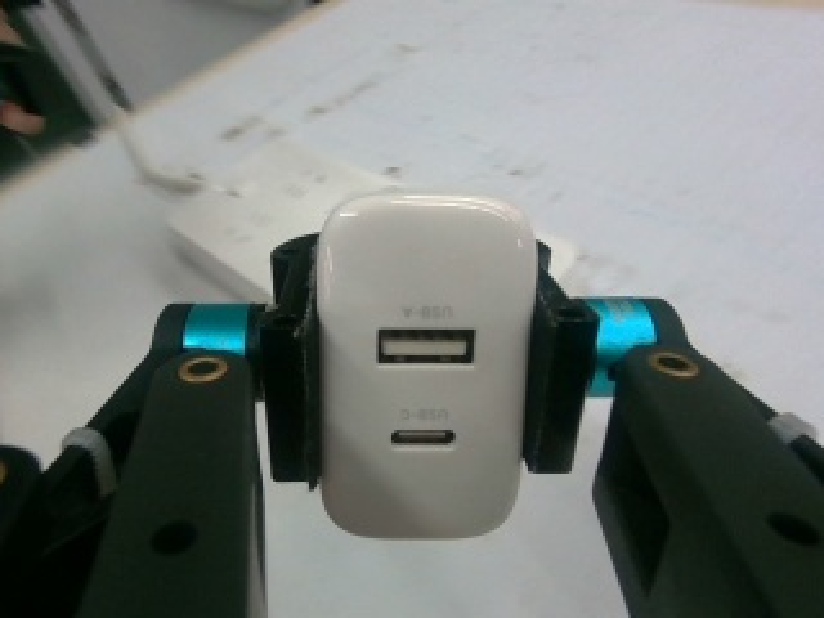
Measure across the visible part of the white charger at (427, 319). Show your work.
Physical size ≈ 5.7 cm
Endpoints: (427, 196), (427, 536)
Size in the image = 536 − 196 = 340 px
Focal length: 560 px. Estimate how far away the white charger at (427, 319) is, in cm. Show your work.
Depth = focal length × physical size / size in the image = 560 × 5.7 / 340 = 9.4 cm
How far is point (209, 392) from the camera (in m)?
0.070
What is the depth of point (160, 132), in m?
0.484
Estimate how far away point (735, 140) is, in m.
0.271
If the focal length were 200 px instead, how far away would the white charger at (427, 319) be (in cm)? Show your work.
Depth = focal length × physical size / size in the image = 200 × 5.7 / 340 = 3.4 cm
